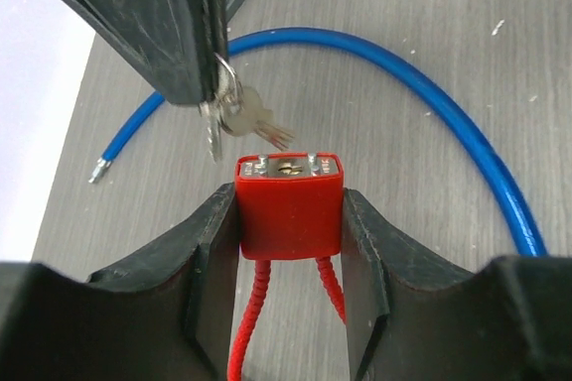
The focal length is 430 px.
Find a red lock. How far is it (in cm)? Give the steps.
Position in the image: (289, 183)
Edges: (289, 153), (289, 259)
Size in pixels = 259 - 153 = 106 px
Actual size ~ 3.4 cm
Depth = focal length * actual size / size in pixels = 430 * 3.4 / 106 = 13.8 cm
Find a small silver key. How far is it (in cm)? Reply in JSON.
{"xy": [248, 120], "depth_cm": 13.2}
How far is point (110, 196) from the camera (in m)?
0.445
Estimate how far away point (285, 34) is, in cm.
34.3
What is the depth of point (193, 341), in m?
0.079
